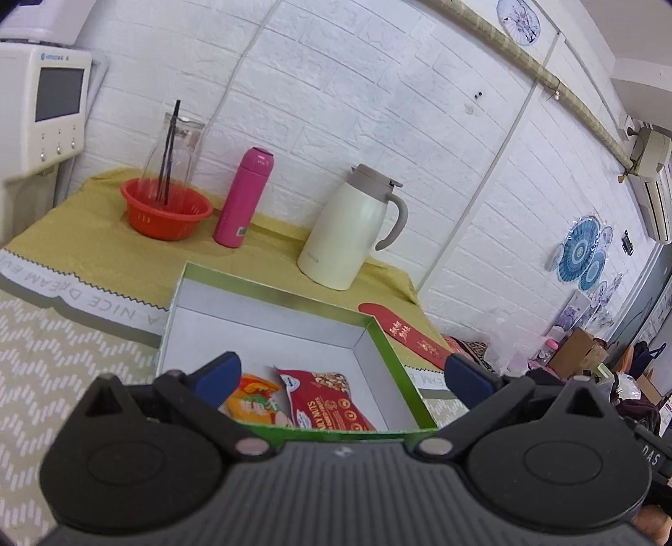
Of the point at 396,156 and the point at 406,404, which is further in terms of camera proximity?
the point at 396,156

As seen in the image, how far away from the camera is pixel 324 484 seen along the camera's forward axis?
48 mm

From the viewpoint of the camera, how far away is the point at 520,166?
0.77 m

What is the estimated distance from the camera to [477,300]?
0.98 meters

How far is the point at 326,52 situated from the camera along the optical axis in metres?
0.52

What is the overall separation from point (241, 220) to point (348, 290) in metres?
0.27

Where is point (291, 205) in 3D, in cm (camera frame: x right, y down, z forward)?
(-12.1, -16.2, 66.8)

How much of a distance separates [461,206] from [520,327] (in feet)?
2.19

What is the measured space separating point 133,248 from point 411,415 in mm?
459

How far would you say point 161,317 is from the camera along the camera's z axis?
326 millimetres

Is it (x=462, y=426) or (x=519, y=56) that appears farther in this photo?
(x=519, y=56)

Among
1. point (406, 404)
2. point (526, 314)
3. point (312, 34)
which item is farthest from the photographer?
point (526, 314)

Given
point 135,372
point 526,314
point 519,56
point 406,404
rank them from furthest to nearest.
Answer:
point 526,314 → point 519,56 → point 406,404 → point 135,372

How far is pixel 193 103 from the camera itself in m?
0.50

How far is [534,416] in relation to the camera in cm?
7.8

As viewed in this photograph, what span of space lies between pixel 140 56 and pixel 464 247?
37.27 inches

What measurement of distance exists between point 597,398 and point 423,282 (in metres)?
0.82

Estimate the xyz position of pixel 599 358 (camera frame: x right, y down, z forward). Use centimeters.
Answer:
(130.3, 40.9, 118.5)

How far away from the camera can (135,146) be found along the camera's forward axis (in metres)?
0.50

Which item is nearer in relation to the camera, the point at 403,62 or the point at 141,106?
the point at 141,106

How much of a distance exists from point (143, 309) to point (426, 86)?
700 mm

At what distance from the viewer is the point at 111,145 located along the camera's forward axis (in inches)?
18.72

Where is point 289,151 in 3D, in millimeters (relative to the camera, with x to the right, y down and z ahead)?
(-119, -266, 608)
